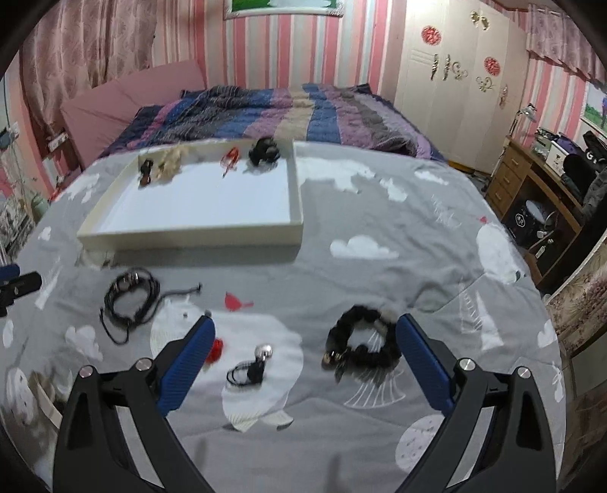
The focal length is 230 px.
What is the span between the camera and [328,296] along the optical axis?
22.6 centimetres

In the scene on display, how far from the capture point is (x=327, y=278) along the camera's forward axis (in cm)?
24.1

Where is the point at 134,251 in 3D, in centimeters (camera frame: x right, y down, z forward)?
(-21.9, 0.3, 24.5)

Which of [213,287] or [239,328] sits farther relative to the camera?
[213,287]

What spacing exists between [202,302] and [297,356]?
0.348ft

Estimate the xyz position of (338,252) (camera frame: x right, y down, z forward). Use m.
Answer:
(0.040, 0.004, 0.265)

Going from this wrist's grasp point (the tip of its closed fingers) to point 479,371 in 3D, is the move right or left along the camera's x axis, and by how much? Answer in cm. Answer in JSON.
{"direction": "right", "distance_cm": 6.0}

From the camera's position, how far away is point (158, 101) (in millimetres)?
1526

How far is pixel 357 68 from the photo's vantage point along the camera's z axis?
205.2 cm

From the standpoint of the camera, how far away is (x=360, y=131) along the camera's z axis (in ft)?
3.550

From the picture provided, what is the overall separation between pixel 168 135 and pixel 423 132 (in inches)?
91.01

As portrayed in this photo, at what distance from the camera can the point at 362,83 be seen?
2.189 metres

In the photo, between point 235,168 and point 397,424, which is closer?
point 397,424

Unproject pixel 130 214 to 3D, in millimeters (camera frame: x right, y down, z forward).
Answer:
(-273, -54, 291)

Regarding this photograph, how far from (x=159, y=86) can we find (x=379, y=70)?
2.380m

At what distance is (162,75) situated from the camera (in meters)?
1.490

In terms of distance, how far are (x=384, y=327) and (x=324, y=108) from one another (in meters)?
1.607

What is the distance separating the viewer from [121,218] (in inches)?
11.27

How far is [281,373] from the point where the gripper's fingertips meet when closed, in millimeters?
82

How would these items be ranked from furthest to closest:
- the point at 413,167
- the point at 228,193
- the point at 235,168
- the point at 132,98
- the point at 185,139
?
the point at 132,98 → the point at 185,139 → the point at 413,167 → the point at 235,168 → the point at 228,193

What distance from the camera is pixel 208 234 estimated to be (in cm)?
23.9

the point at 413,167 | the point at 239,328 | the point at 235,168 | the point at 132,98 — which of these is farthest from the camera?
the point at 132,98

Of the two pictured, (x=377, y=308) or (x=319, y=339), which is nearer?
(x=319, y=339)

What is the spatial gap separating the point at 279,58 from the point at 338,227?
2805 millimetres

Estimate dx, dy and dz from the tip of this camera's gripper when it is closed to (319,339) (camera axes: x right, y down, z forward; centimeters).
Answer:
(1.3, 4.3, 6.7)

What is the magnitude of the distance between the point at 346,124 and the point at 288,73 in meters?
1.745

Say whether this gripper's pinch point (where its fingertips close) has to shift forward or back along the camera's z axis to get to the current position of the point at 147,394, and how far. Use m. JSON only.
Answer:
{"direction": "back", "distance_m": 0.081}
